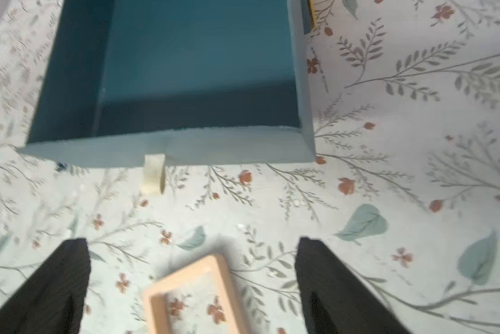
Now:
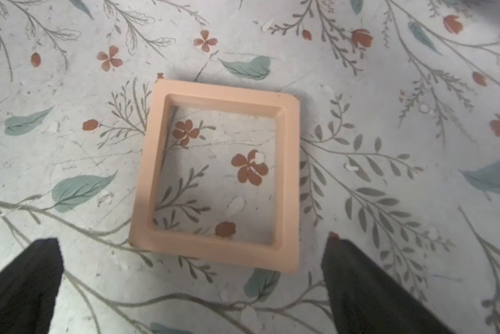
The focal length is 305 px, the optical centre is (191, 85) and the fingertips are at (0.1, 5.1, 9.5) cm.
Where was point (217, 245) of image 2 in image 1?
out of view
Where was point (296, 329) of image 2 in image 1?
out of view
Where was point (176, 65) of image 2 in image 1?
[156, 264]
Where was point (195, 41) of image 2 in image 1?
[160, 241]
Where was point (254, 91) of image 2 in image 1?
[200, 259]
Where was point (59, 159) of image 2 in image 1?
out of view
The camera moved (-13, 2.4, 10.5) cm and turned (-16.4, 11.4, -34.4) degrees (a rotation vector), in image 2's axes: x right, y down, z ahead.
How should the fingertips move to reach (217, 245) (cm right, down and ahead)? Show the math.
Match in image 1: out of view, so can't triangulate
Estimated depth ≈ 13.8 cm
Right of the camera ≈ 1.2 cm
Down from the camera ≈ 6.7 cm
Offset = (right, down, depth) − fingertips = (1.2, 6.7, 13.8) − (0.1, 5.1, 9.5) = (1.1, 1.6, 4.3) cm
Would closing now pinch that exact spot? no
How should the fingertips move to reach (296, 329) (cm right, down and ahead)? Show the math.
Match in image 1: out of view, so can't triangulate
Estimated depth ≈ 13.4 cm
Right of the camera ≈ 4.6 cm
Down from the camera ≈ 10.0 cm
Offset = (right, down, depth) − fingertips = (4.6, 10.0, 13.4) − (0.1, 5.1, 9.5) = (4.5, 4.9, 3.9) cm
Would closing now pinch that exact spot? no
